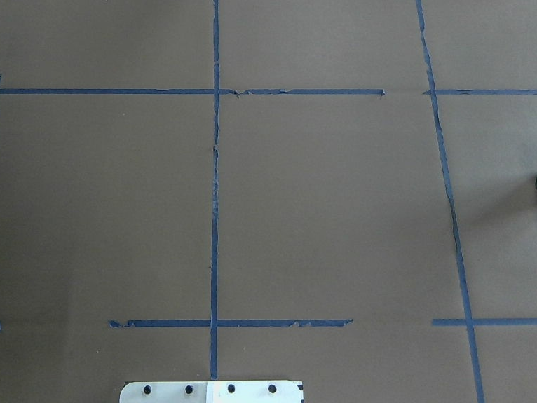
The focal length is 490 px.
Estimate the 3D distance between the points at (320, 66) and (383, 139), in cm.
18.1
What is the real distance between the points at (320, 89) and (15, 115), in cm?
55.3
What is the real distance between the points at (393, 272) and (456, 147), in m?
0.253
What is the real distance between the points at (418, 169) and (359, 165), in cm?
10.2
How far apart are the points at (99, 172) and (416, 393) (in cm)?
60.4
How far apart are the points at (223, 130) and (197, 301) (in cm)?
29.3
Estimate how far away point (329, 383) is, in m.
0.729
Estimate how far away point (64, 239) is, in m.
0.799
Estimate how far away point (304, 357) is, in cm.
73.8
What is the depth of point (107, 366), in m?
0.733
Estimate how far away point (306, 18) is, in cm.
95.5
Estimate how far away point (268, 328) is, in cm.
75.6
